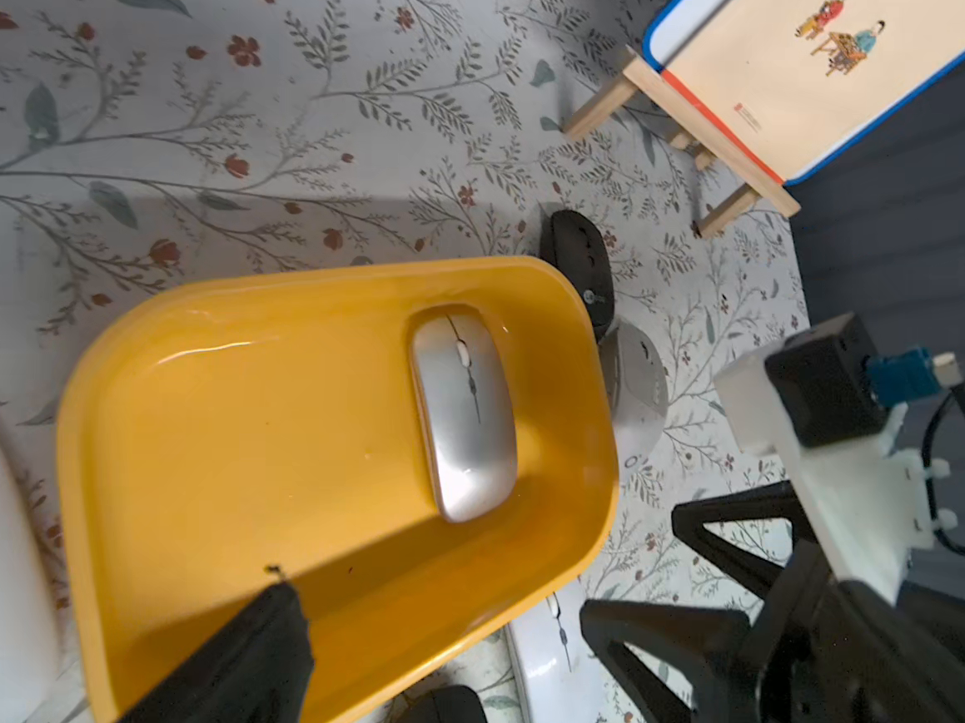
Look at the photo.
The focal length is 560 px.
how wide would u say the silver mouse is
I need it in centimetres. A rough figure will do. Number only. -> 5
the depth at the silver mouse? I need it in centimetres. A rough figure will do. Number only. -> 31
